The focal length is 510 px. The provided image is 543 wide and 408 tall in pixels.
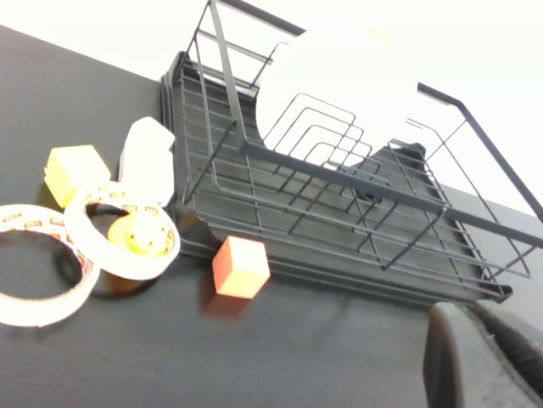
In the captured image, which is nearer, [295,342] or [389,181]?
[295,342]

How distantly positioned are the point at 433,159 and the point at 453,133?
5.4cm

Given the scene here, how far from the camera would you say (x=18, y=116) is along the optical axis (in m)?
0.478

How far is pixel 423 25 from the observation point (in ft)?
2.132

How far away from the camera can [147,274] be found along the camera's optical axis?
0.400 metres

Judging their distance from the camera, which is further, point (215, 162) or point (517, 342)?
point (215, 162)

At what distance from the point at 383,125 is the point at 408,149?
20.2 centimetres

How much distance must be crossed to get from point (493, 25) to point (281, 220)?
38.6cm

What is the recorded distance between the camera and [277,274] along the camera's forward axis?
503mm

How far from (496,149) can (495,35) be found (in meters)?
0.154

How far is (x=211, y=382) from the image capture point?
0.382m

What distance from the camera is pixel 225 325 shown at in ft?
1.397

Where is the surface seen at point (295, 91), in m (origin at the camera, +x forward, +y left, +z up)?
(0.581, -0.031, 0.140)

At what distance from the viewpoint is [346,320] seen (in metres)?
0.508

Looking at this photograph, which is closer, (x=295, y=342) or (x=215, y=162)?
(x=295, y=342)

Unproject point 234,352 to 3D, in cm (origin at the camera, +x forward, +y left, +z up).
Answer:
(41.2, 2.7, -10.9)

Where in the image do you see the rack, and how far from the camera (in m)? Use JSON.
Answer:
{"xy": [339, 174], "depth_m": 0.427}

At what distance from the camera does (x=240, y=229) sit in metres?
0.486
